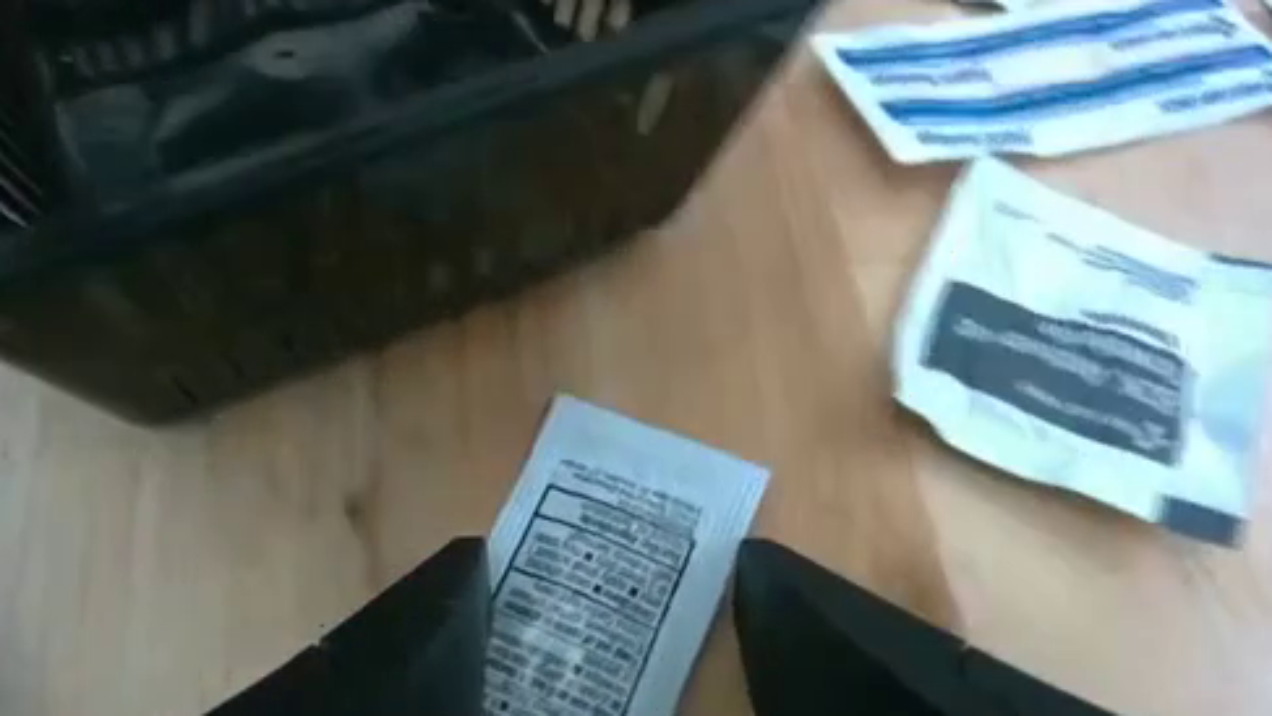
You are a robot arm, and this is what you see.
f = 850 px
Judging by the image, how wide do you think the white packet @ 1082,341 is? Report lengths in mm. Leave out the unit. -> 53
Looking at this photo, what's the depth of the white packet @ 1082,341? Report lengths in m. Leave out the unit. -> 0.128
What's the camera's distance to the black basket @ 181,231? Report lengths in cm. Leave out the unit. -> 7.2
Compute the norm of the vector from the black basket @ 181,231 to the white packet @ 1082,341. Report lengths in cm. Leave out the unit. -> 12.7
